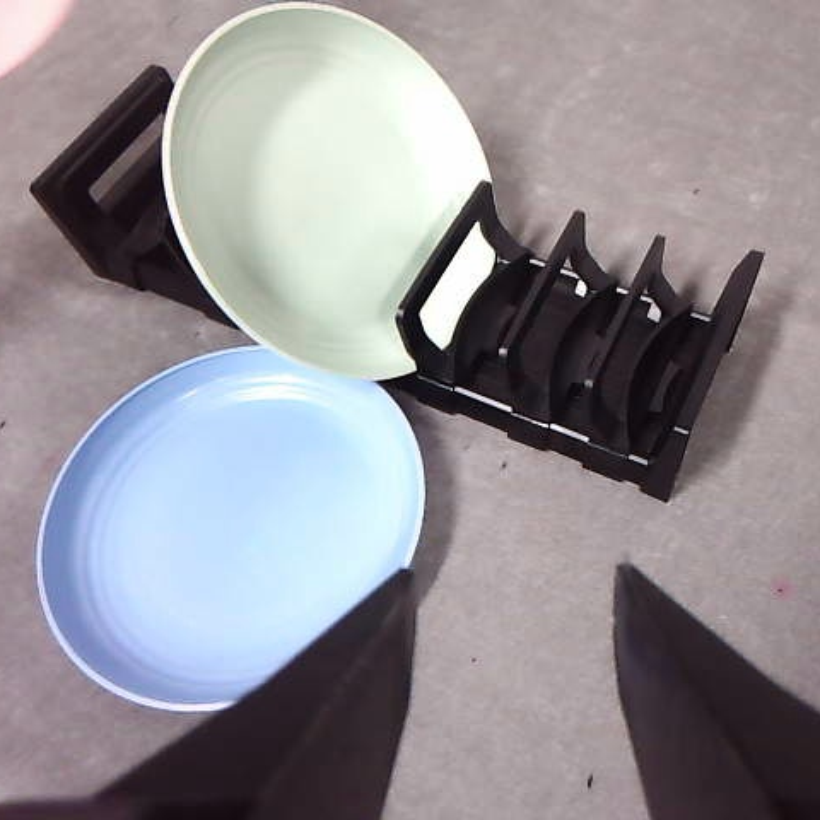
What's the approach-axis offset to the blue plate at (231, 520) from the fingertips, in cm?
Looks like 26 cm.

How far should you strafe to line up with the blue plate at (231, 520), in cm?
Maybe 15 cm left.

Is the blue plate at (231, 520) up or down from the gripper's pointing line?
You'd move down.

